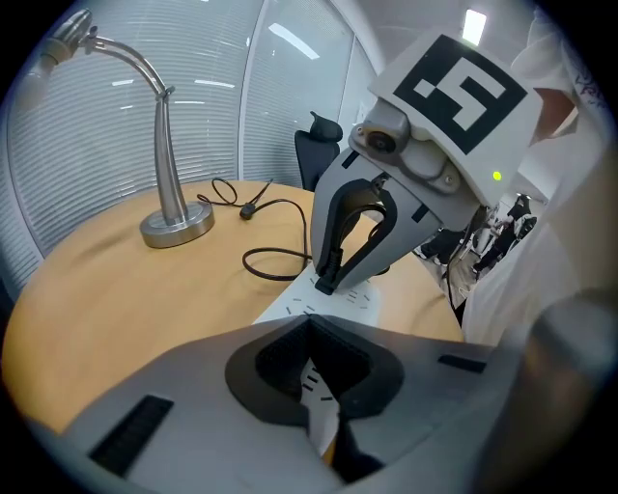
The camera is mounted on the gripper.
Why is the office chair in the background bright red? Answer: The office chair in the background is black, not red.
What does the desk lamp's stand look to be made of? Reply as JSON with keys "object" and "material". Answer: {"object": "desk lamp stand", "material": "metal"}
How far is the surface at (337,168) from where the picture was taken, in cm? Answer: 10.6 cm
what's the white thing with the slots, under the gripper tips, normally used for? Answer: It looks like a power strip, which is used to plug several devices into one outlet.
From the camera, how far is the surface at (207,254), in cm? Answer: 18.4 cm
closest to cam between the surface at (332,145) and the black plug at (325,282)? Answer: the black plug at (325,282)
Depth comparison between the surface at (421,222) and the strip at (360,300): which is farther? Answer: the strip at (360,300)
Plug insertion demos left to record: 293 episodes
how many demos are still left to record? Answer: There are 293 episodes left to record.
